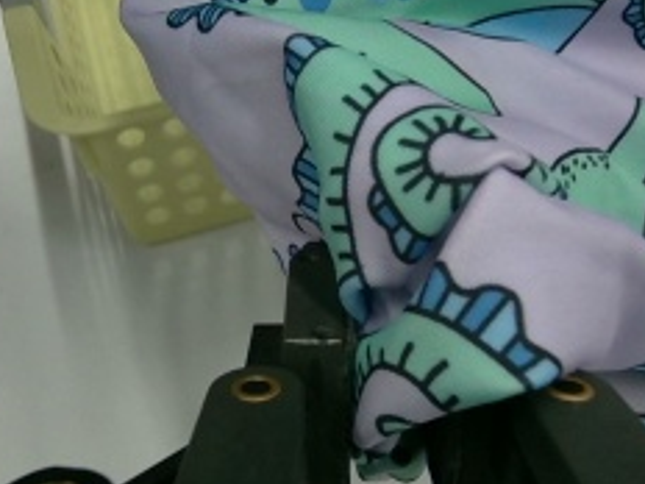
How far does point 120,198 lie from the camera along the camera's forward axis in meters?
0.218

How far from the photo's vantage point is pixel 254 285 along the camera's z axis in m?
0.245

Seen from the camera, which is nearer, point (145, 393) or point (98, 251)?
point (145, 393)

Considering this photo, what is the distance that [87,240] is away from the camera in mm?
255

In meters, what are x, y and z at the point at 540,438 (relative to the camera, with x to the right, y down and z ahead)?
(0.024, 0.021, 0.065)

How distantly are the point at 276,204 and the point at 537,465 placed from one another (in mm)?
64

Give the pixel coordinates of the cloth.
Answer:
(571, 129)

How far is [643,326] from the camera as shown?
8.3 cm

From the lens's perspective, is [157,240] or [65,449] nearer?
[65,449]

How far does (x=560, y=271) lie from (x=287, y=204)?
50 millimetres

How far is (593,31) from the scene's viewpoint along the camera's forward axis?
113 mm

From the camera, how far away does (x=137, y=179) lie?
0.693ft

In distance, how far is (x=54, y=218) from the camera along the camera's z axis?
0.262 metres

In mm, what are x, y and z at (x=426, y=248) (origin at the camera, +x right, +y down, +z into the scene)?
(14, 1, 80)

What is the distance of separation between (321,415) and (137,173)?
0.151 meters

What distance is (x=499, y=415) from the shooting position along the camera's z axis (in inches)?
2.99

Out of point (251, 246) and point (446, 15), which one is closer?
point (446, 15)

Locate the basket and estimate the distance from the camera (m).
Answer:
[112, 87], 0.298 m

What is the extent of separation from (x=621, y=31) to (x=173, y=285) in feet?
0.606
